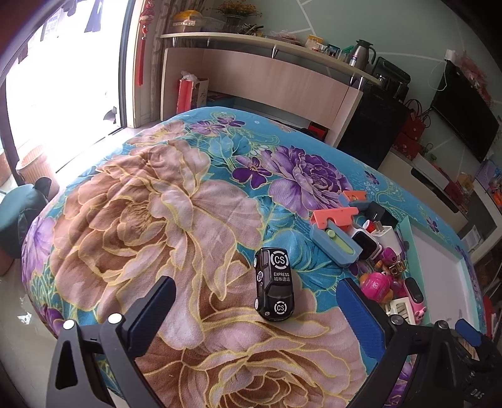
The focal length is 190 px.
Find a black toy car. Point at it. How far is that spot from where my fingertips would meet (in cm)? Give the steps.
Where the fingertips would meet: pixel (254, 271), depth ≈ 13.1 cm
Black toy car: pixel (275, 292), depth ≈ 15.9 cm
Ahead = object depth - fingertip depth = 15.9 - 13.1 = 2.8 cm
Right of the fingertips ≈ 1.8 cm
Down from the fingertips ≈ 2.7 cm
Distance = √(ahead² + right² + down²) = √(2.8² + 1.8² + 2.7²) = 4.3 cm
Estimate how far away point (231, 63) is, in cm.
114.7
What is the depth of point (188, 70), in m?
1.081
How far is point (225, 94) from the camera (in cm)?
140.2
